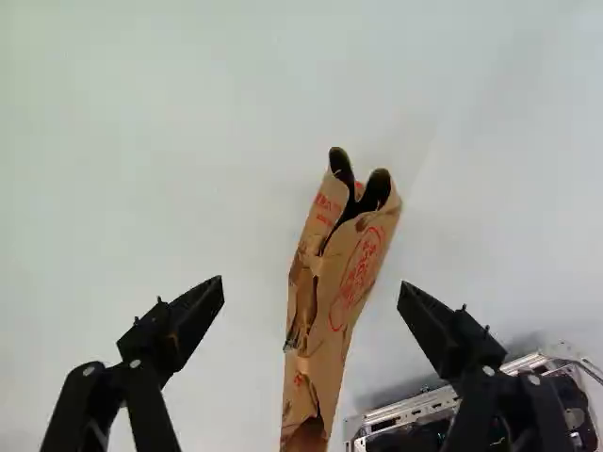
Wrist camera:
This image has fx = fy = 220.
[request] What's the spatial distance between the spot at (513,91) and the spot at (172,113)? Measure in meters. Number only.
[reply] 0.843
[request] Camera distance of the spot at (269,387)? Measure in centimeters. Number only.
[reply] 72.6
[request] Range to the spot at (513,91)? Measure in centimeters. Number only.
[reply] 49.1
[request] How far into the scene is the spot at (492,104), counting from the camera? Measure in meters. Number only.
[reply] 0.503
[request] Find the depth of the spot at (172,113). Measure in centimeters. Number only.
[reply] 62.3
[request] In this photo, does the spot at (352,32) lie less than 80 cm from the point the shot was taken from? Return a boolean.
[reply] true
